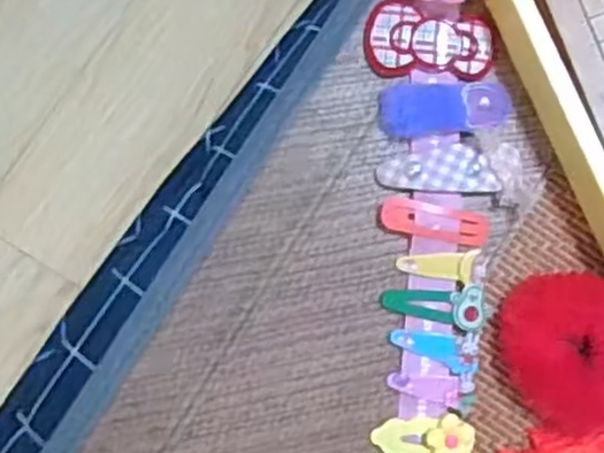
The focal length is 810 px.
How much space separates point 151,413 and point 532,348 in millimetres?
188

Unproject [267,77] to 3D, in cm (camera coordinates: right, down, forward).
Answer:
(-1.8, -7.9, 44.0)

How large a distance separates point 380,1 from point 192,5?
0.54 meters

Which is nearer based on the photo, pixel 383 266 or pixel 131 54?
pixel 383 266

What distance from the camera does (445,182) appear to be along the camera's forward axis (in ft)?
1.33

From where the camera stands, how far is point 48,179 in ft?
3.02

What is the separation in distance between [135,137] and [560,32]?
23.93 inches

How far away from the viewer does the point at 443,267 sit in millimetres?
410

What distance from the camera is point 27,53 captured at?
3.041 feet

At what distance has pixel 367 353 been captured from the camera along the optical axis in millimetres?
412

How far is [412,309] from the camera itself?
1.344ft

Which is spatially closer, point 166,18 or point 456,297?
point 456,297

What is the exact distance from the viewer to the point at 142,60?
923 mm

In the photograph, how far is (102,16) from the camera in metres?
0.93

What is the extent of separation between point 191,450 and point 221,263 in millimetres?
91

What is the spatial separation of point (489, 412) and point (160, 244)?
0.618 feet

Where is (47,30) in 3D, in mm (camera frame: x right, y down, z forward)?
(-270, -212, 929)

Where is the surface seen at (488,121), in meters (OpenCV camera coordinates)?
(0.096, -0.054, 0.410)

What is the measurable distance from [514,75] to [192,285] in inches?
7.79

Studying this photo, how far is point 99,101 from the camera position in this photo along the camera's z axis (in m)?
0.92

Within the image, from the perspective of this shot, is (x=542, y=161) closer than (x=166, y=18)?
Yes
